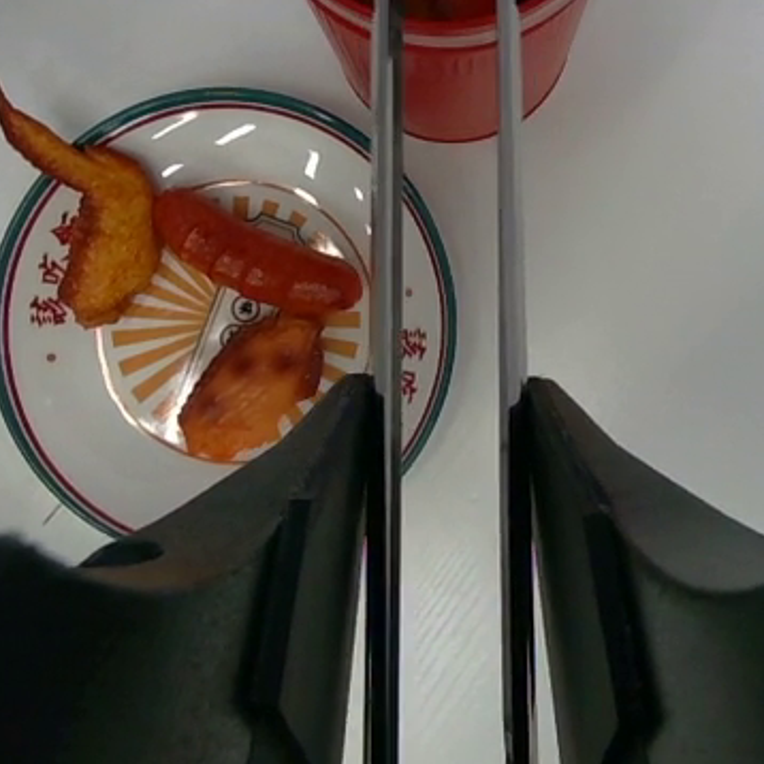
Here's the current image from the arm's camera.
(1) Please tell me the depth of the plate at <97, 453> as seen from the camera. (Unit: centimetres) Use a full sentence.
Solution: The estimated depth of the plate at <97, 453> from the camera is 35.9 centimetres.
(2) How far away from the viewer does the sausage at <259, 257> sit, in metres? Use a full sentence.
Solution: In camera coordinates, the sausage at <259, 257> has a depth of 0.344 metres.
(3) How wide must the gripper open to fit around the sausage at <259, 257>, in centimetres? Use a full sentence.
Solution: Side to side, the width of the sausage at <259, 257> is about 2.8 centimetres.
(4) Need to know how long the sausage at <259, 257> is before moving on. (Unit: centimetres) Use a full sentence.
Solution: At full length, the sausage at <259, 257> measures close to 9.3 centimetres.
